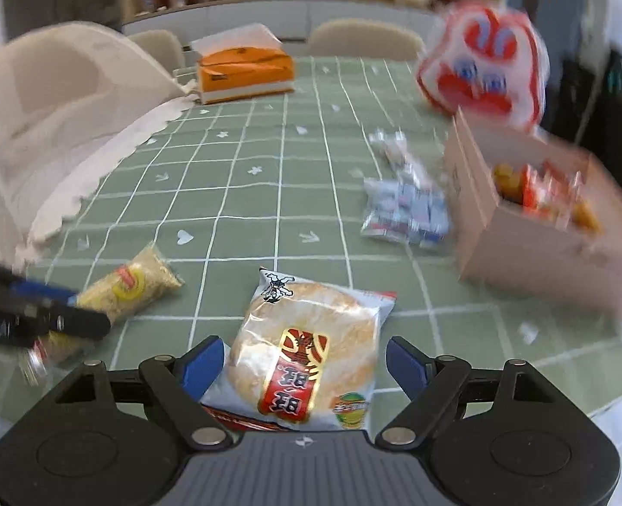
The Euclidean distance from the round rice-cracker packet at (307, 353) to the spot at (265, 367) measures 22 millimetres.
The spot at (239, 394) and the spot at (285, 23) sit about 1409 millimetres from each other.
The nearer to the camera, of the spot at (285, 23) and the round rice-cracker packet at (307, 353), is the round rice-cracker packet at (307, 353).
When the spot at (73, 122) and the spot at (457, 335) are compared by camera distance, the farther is the spot at (73, 122).
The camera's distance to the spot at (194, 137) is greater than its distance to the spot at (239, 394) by 236 millimetres.
